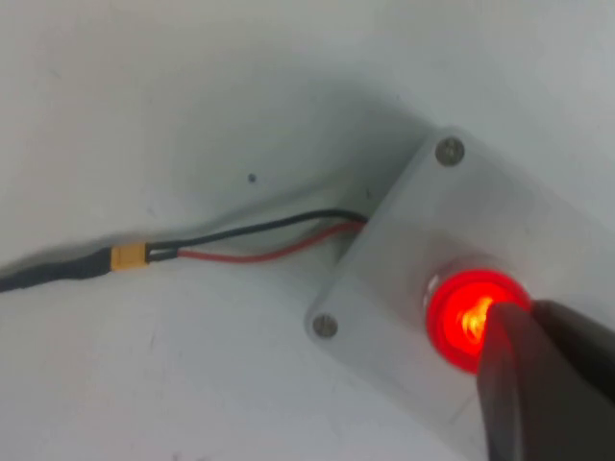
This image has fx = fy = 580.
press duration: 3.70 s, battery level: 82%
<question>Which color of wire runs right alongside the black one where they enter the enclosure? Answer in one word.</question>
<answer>Red</answer>
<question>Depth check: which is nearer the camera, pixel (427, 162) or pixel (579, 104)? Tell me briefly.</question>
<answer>The closer one is pixel (427, 162).</answer>
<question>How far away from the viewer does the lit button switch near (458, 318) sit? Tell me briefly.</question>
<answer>Roughly 5.8 inches from the viewpoint.</answer>
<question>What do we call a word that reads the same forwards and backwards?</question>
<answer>A palindrome</answer>
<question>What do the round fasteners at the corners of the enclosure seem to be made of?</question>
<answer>They seem to be made of metal.</answer>
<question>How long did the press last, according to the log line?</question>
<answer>The press lasted 3.70 s.</answer>
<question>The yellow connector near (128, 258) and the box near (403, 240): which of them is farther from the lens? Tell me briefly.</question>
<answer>The yellow connector is the more distant one.</answer>
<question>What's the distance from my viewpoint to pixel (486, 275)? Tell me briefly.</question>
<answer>Approximately 5.7 inches.</answer>
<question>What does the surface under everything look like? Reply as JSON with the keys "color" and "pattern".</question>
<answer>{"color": "white", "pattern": "plain with a few dark specks"}</answer>
